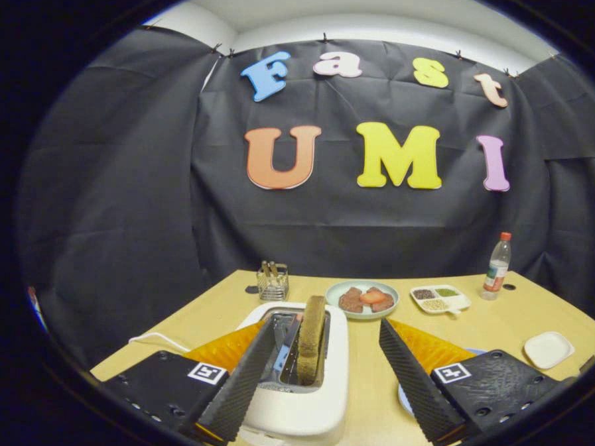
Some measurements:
The bottle @ <496, 266> from the divided tray @ <440, 299>, distance?
[A] 0.097 meters
[B] 0.207 meters
[C] 0.046 meters
Answer: [B]
What's the camera depth reading for the counter @ <501, 317>?
[A] 0.451 meters
[B] 0.691 meters
[C] 0.294 meters
[D] 0.192 meters
Answer: [C]
Which lies at a shorter distance from the camera: the point at <221, 290> or the bottle @ <496, 266>?
[A] the bottle @ <496, 266>
[B] the point at <221, 290>
Answer: [A]
What is the distance between the camera and the divided tray @ <440, 299>?
[A] 0.986 meters
[B] 0.458 meters
Answer: [B]
In terms of depth, which comes first from the camera: the point at <160, 291> or the point at <216, 274>?
[A] the point at <216, 274>
[B] the point at <160, 291>
Answer: [B]
